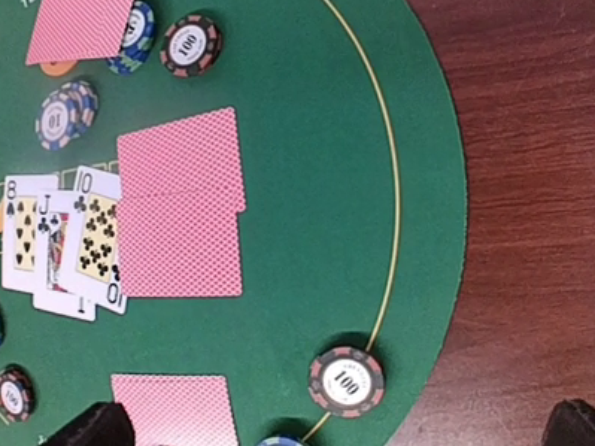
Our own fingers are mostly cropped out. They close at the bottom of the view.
Input: Where is the orange disc @ (52, 69) left-right relative to the gripper fingers, and how far (inches)? Tell me briefly.
Output: 8.4 inches left or so.
Input: How far away does the orange disc @ (52, 69) sit from the point where this was shot (inches)? Answer in a sentence.
Output: It's about 13.4 inches away.
Input: If I want the jaws centered on the orange disc @ (52, 69) vertically in the wrist view, how far up or down do I go (inches)? Answer in a sentence.
Output: Jog 0.8 inches up.
